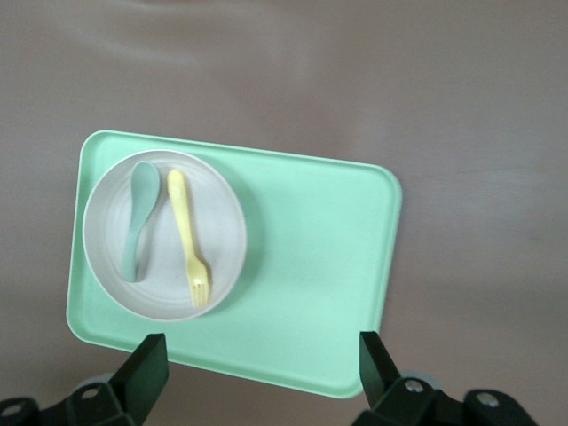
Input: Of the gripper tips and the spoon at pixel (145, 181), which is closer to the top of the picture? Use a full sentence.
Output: The spoon at pixel (145, 181) is closer to the top edge than the gripper tips.
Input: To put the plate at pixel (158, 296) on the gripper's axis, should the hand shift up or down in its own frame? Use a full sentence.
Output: To aim directly at the plate at pixel (158, 296), the end effector must shift, in its own frame, down.
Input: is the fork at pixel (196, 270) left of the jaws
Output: Yes.
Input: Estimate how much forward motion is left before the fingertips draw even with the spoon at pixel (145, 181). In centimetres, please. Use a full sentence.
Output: Along where the gripper points, the separation between its tips and the spoon at pixel (145, 181) is 23.7 centimetres.
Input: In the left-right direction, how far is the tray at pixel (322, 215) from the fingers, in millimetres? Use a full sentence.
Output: Lining my fingers up with the tray at pixel (322, 215) takes a sideways move of 54 millimetres to the right.
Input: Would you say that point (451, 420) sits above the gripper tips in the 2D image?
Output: No.
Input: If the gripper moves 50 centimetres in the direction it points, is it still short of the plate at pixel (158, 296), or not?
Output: No.
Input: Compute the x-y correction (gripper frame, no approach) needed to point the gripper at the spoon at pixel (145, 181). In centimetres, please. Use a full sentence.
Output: The sideways and vertical offset from the gripper's axis to the spoon at pixel (145, 181) is 14.8 centimetres to the left and 7.0 centimetres up.
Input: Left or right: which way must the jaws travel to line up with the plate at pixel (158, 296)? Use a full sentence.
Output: With respect to the fingers, the plate at pixel (158, 296) is located on the left.
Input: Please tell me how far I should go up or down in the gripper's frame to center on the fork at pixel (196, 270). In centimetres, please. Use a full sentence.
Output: The gripper's vertical error to the fork at pixel (196, 270), expressed in its own frame, is 3.3 centimetres down.
